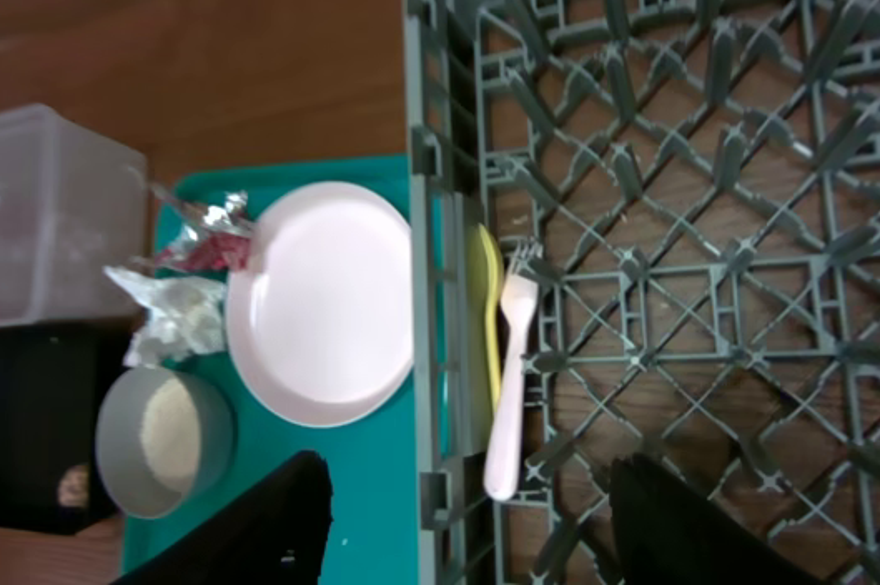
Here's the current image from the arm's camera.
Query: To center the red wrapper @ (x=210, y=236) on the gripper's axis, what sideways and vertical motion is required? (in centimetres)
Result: Shift 20.8 cm to the left and 7.3 cm down.
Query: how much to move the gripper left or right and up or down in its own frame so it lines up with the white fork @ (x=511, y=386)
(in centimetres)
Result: Aligning the claw with the white fork @ (x=511, y=386) in the end effector's frame takes 2.4 cm to the right and 12.4 cm down.
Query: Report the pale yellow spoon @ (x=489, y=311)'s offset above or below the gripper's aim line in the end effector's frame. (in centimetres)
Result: Move the gripper 8.8 cm down.
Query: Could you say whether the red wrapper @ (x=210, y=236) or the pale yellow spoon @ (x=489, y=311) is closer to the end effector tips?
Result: The pale yellow spoon is nearer.
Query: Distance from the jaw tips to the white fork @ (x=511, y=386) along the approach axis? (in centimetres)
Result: Close to 20.3 cm.
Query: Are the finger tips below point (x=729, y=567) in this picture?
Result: No.
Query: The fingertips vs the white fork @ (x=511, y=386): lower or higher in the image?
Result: In the image, the fingertips appear lower than the white fork @ (x=511, y=386).
